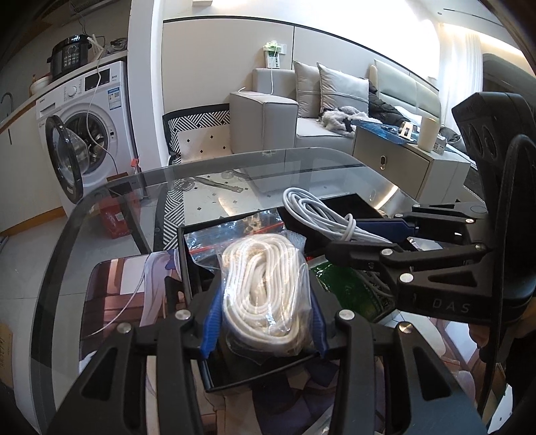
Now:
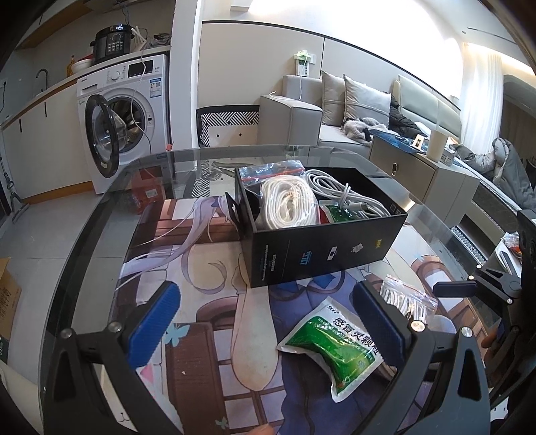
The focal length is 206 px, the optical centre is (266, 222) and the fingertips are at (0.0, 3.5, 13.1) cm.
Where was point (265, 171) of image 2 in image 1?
[225, 235]
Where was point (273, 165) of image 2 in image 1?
[236, 223]
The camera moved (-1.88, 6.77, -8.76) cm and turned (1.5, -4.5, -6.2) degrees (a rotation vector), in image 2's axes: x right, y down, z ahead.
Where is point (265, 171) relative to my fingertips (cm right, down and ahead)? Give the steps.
In image 1: (225, 235)
Lens distortion: small
Corrected for the turn = (225, 235) rotated by (-1.5, 4.5, 6.2) degrees = (240, 237)
Shift in y = 237 - 171 = 66 px
Pixels from centre = 237 - 222 = 15 px
Depth = (focal length * move down - pixels from centre * move ahead) / shift = (206 * 6.77 - 15 * (-8.76)) / 66 = (1394.62 - (-131.4)) / 66 = 1526.02 / 66 = 23.1 cm
Right of the camera = (x - centre x) * depth / focal length = (265 - 266) * 23.1 / 206 = -0.1 cm
Down from the camera = (y - centre y) * depth / focal length = (171 - 222) * 23.1 / 206 = -5.7 cm
From the fingertips = (right, down, depth) - fingertips = (-0.1, -5.7, 23.1) - (0.0, 3.5, 13.1) = (-0.1, -9.2, 10.0) cm
Is that point where the fingertips would close? no
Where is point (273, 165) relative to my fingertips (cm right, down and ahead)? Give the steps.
In image 1: (236, 223)
Lens distortion: small
Corrected for the turn = (236, 223) rotated by (-1.5, 4.5, 6.2) degrees = (252, 226)
Shift in y = 226 - 165 = 61 px
Pixels from centre = 226 - 222 = 4 px
Depth = (focal length * move down - pixels from centre * move ahead) / shift = (206 * 6.77 - 4 * (-8.76)) / 61 = (1394.62 - (-35.04)) / 61 = 1429.66 / 61 = 23.4 cm
Right of the camera ≈ 0.8 cm
Down from the camera ≈ -6.6 cm
From the fingertips = (right, down, depth) - fingertips = (0.8, -6.6, 23.4) - (0.0, 3.5, 13.1) = (0.8, -10.1, 10.3) cm
Is that point where the fingertips would close? no
